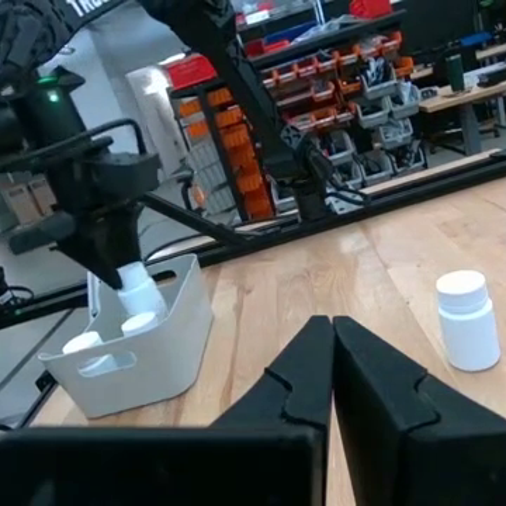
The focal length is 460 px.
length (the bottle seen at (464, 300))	79 mm
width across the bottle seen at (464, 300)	39 mm
